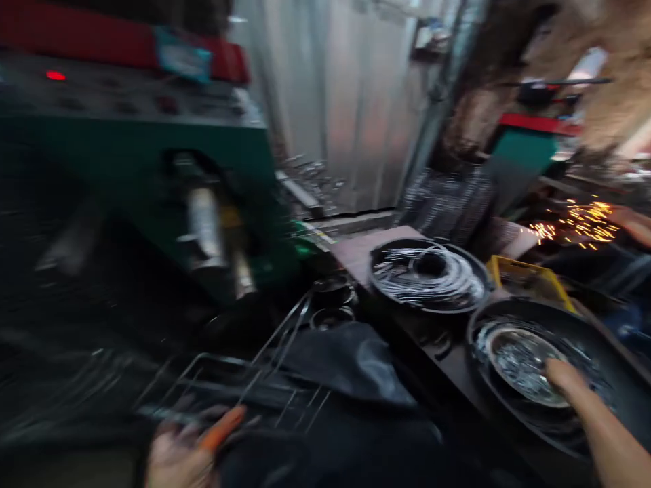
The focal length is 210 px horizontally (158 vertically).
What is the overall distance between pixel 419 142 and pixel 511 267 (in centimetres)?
134.4

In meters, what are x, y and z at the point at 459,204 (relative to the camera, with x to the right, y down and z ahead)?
(0.786, -0.316, 1.127)

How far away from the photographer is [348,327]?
22.30 inches

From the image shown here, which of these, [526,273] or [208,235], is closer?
[208,235]

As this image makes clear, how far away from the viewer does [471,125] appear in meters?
1.499

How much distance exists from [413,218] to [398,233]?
44.2 centimetres

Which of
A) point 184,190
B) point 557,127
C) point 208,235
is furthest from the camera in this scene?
point 557,127

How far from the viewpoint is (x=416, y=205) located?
47.61 inches

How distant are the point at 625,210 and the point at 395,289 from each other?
1.462m

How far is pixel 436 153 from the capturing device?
141.9cm

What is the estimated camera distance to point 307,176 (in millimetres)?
765

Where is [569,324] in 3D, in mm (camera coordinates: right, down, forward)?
(681, 305, 451)

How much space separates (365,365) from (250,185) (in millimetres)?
633

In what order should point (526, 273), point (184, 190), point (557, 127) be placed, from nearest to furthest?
point (184, 190)
point (557, 127)
point (526, 273)

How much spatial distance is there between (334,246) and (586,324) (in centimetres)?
86.8

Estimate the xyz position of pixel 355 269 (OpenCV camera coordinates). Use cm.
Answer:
(10.4, 11.5, 72.3)

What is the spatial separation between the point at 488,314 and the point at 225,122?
897 millimetres

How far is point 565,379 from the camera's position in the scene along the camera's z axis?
27.8cm

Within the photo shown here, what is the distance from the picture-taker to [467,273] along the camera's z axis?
0.548m

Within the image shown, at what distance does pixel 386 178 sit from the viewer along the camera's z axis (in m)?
1.473

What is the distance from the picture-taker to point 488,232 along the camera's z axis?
4.399 ft

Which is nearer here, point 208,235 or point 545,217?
point 208,235
